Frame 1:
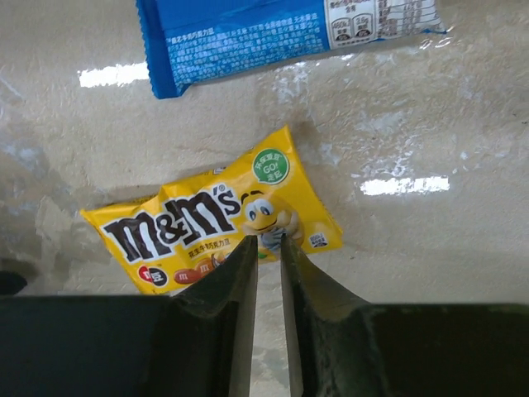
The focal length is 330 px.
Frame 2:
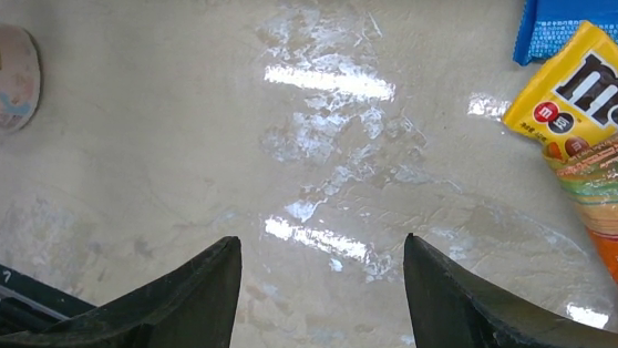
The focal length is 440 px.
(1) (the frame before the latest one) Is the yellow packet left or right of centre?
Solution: left
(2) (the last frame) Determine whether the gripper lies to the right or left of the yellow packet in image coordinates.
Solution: left
